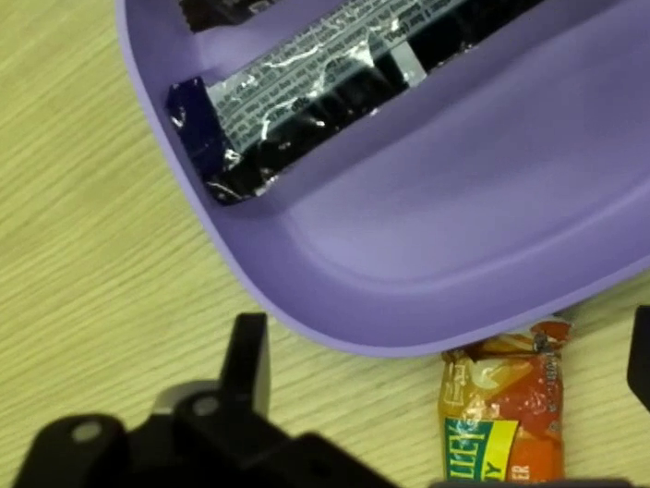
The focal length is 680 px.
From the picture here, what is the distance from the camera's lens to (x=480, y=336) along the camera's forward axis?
215 mm

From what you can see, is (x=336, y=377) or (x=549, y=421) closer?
(x=549, y=421)

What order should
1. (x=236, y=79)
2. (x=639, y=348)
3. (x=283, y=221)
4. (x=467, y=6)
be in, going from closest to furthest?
(x=639, y=348) < (x=467, y=6) < (x=236, y=79) < (x=283, y=221)

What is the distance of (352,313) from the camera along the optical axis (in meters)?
0.244

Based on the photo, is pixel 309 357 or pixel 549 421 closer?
pixel 549 421

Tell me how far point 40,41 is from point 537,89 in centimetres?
19.1

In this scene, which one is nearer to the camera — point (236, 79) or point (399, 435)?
point (236, 79)

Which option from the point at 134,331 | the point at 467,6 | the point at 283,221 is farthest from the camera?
the point at 134,331

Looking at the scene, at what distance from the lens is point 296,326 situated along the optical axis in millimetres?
234

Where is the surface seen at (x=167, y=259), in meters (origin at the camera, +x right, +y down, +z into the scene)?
(-0.064, 0.006, 0.273)

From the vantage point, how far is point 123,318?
0.283 m

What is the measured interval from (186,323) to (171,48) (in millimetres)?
108

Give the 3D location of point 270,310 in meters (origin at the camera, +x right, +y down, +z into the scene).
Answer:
(-0.019, 0.023, 0.234)

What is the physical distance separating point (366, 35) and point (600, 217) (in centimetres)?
9.8

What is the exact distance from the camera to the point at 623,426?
0.782 ft

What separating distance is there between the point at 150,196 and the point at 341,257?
0.081 meters

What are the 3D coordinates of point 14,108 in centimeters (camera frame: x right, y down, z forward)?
(-12.7, -5.5, 27.9)

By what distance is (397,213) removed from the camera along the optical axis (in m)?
0.244

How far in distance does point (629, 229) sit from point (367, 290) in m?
0.091

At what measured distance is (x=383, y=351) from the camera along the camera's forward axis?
0.747 ft

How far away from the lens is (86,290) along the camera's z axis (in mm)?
285

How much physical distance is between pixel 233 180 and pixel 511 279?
0.102 metres

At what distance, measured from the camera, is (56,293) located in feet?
0.949
